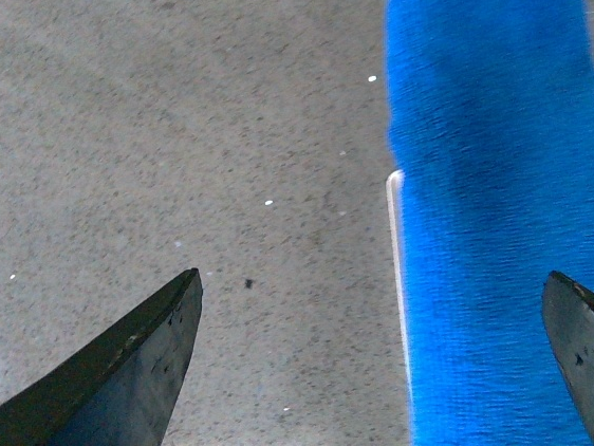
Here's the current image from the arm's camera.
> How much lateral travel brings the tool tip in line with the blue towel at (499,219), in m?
Roughly 0.062 m right.
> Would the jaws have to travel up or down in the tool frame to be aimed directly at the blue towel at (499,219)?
It's down.
